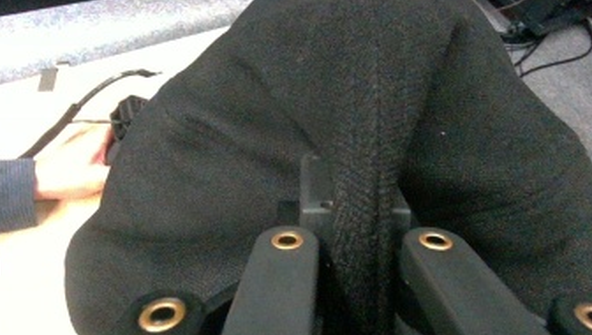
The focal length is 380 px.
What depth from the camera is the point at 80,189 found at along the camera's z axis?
430mm

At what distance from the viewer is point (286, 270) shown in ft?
0.22

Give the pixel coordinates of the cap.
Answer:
[351, 129]

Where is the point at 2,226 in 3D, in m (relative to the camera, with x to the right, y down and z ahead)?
(-0.317, 0.064, 0.413)

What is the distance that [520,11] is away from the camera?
149.3cm

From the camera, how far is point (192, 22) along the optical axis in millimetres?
1545

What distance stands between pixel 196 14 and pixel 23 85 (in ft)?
3.76

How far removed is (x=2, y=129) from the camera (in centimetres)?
49.7

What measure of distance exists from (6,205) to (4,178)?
0.092 feet

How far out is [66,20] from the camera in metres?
1.49

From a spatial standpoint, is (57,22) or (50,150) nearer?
(50,150)

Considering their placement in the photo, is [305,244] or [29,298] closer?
[305,244]

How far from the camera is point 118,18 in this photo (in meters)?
1.52

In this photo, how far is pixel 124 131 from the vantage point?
15.51 inches

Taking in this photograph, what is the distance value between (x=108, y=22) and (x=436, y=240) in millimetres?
1726

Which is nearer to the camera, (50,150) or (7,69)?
(50,150)

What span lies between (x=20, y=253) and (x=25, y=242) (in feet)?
0.04

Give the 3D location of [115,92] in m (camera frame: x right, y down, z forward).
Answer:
(-0.249, -0.103, 0.527)
